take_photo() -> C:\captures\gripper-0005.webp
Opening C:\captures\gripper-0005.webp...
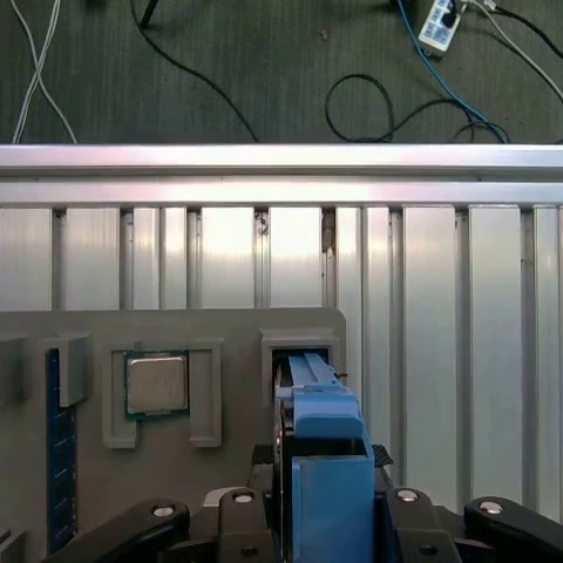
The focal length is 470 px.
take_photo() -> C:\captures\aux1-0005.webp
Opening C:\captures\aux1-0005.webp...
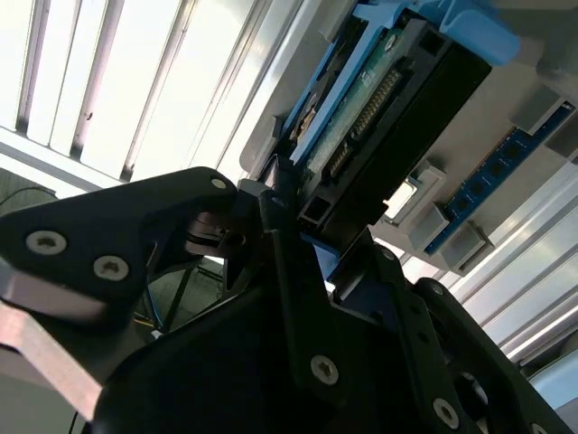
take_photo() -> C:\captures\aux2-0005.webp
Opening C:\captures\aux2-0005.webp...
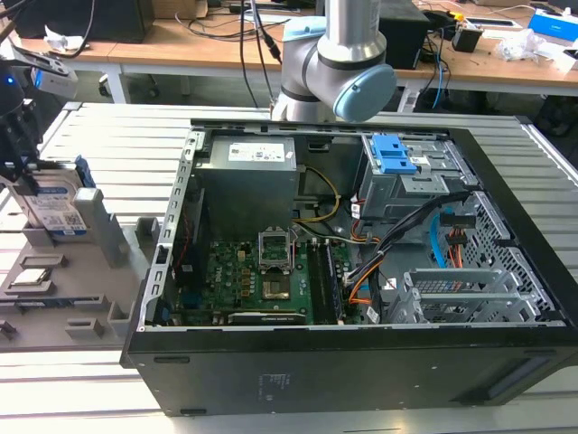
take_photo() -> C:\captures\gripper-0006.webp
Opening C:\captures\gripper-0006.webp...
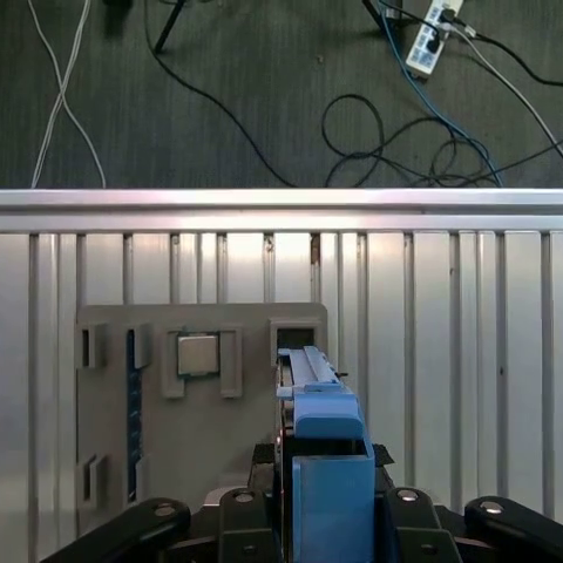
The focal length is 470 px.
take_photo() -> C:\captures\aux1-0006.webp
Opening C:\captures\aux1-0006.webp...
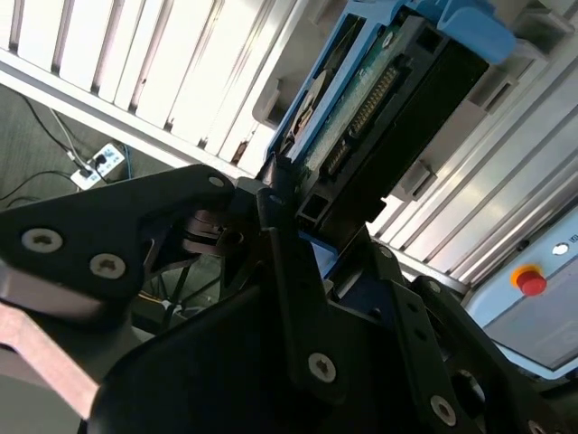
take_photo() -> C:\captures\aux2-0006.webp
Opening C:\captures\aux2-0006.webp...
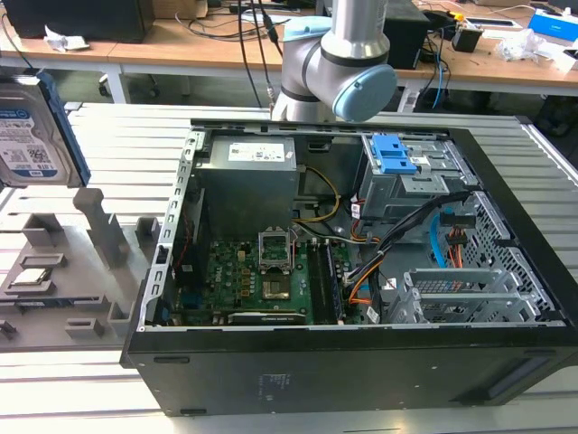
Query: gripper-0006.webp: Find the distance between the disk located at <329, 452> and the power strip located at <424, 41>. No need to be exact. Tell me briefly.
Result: Approximately 135 centimeters.
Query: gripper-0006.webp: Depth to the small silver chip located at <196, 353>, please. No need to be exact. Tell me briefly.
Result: Roughly 38 centimeters from the viewpoint.
